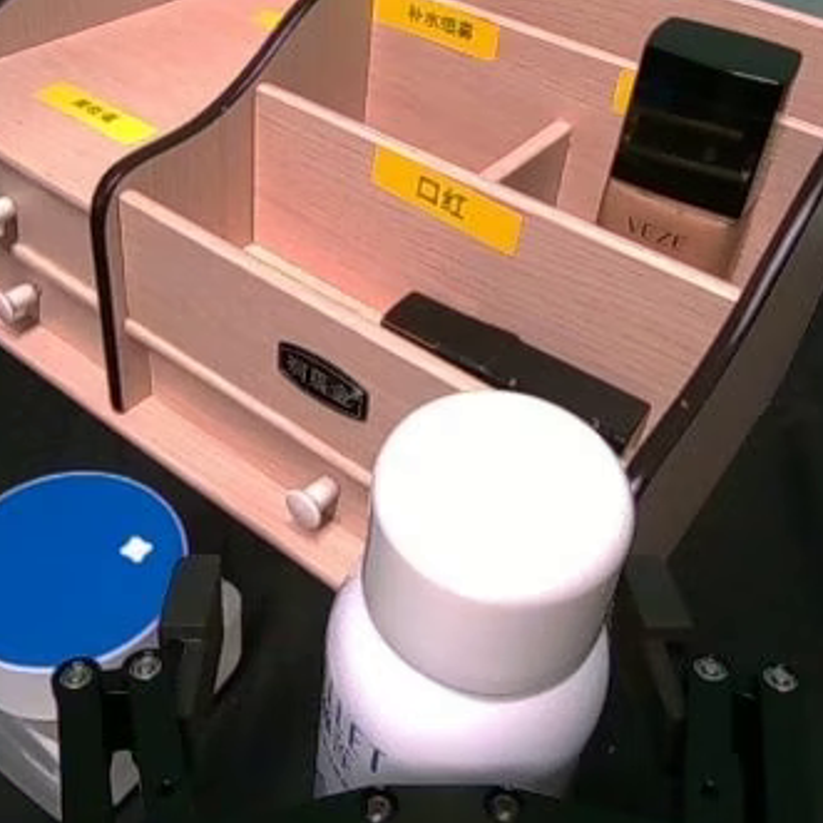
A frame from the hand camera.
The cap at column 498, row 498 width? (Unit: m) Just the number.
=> 0.032
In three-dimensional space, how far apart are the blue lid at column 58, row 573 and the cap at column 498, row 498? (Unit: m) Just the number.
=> 0.128
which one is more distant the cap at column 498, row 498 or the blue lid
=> blue lid
